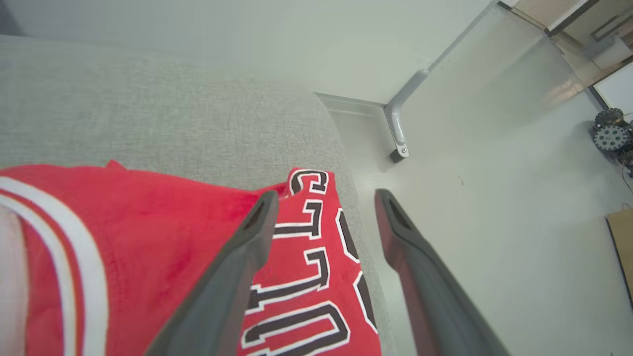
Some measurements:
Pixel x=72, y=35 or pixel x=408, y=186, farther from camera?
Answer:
Pixel x=408, y=186
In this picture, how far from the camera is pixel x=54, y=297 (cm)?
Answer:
10.4 cm
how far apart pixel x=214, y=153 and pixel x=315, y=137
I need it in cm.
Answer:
11.8 cm
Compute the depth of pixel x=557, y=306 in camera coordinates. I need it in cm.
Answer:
76.8 cm
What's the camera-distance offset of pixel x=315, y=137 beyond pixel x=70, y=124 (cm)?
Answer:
10.9 cm
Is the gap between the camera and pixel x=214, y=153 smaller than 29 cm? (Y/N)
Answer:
Y
